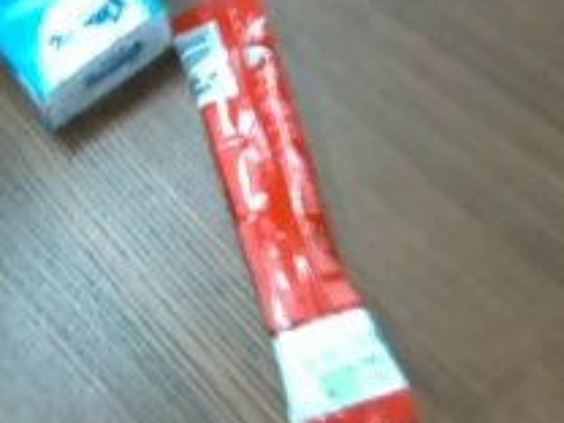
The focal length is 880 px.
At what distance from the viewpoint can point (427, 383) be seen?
10.19 inches

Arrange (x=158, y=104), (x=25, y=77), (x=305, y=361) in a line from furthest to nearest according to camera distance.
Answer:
(x=158, y=104) → (x=25, y=77) → (x=305, y=361)

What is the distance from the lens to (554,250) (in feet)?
0.91

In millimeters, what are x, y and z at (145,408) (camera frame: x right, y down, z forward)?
(-41, 57, 256)

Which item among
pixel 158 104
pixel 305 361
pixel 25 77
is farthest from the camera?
pixel 158 104

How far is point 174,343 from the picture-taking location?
0.26m

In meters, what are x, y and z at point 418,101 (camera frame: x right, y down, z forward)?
(0.045, -0.037, 0.299)

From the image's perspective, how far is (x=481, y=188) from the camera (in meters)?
0.28

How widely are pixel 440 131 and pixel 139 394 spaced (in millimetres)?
128

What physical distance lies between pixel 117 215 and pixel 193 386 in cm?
6.1

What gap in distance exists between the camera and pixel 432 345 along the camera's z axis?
0.26 m

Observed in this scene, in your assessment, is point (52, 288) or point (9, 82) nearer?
point (52, 288)

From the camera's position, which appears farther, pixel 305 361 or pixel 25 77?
pixel 25 77

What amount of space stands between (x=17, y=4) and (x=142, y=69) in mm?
48

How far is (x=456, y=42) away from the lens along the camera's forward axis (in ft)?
1.01

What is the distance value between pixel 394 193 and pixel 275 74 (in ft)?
0.18

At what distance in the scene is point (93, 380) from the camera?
25.9 centimetres

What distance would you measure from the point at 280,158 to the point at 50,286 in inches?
3.26

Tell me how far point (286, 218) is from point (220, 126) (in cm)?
4.0

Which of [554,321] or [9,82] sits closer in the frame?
[554,321]

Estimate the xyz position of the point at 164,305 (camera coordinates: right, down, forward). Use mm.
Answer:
(-37, 29, 269)

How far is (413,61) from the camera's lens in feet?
1.00

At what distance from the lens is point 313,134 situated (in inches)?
11.58
